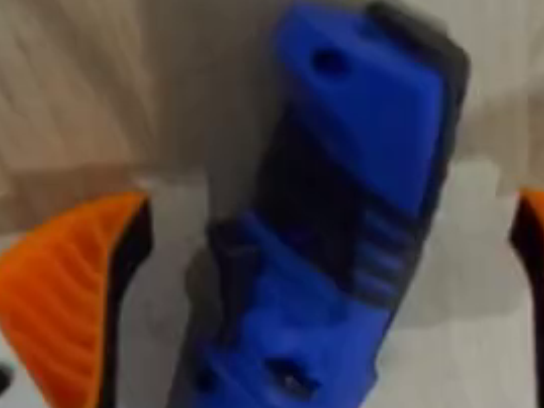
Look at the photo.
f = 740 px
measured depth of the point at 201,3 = 168 mm.
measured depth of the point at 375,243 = 177 mm.
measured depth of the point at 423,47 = 177 mm.
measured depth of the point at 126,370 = 235 mm.
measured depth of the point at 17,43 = 168 mm.
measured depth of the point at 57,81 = 175 mm.
